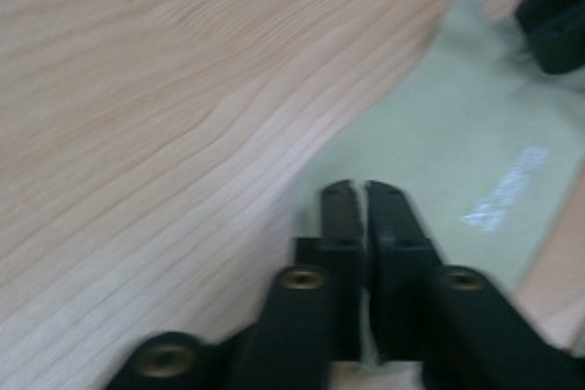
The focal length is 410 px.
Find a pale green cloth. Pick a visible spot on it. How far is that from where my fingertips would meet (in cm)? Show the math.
Where the fingertips would meet: pixel (355, 229), depth ≈ 11.4 cm
Pale green cloth: pixel (479, 135), depth ≈ 15.9 cm
Forward = object depth − fingertip depth = 15.9 − 11.4 = 4.5 cm
Right of the fingertips ≈ 5.2 cm
Down from the fingertips ≈ -3.4 cm
Total distance = √(forward² + right² + down²) = √(4.5² + 5.2² + (-3.4)²) = 7.7 cm
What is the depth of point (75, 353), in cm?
10.8
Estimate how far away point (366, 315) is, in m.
0.086
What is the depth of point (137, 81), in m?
0.159
